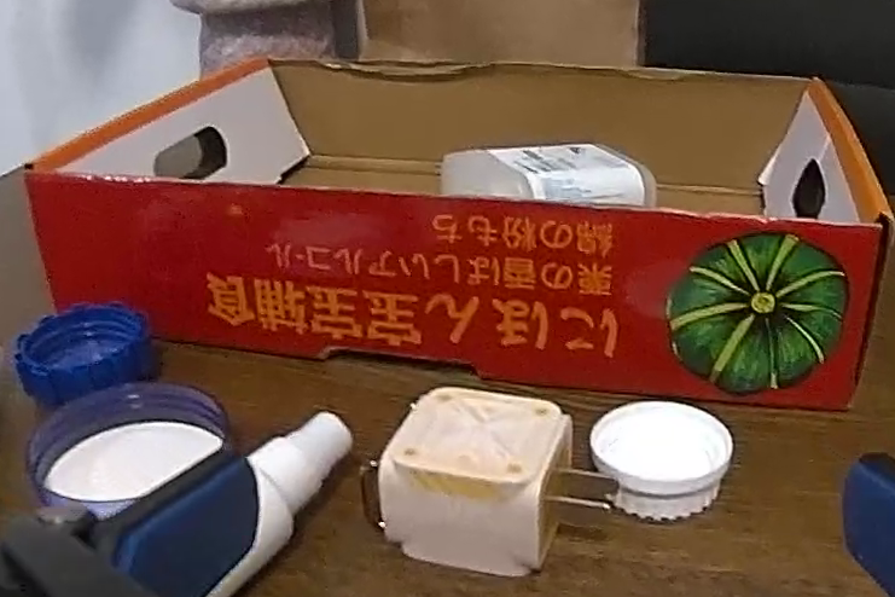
1. Ranked by vertical place in the image, with rank 1 nearest the top edge, which of the purple-rimmed lid or the blue cap near (86, 352) has the higher-numbered rank?
Options: the blue cap | the purple-rimmed lid
the purple-rimmed lid
2. If the arm must approach the small white spray bottle near (279, 499) from the side without crossing over the purple-rimmed lid in the image, should it come from the right or left?
Options: right | left
right
3. Numbering the items starting from the image's left edge, which gets number 1, the blue cap near (86, 352) or the small white spray bottle near (279, 499)?
Options: the small white spray bottle | the blue cap
the blue cap
4. If the gripper drifted off the cream plug adapter and ended up over the purple-rimmed lid, which way did it drift, left or right?
Options: right | left
left
5. A point further along the ray from the white cap near (662, 457) past the blue cap near (86, 352) lies on which side of the blue cap near (86, 352), right or left?
Options: right | left
left
6. Using screen coordinates where y increases downward, is the dy needed to move a cursor from the blue cap near (86, 352) to the cream plug adapter positive or negative?
Options: negative | positive
positive
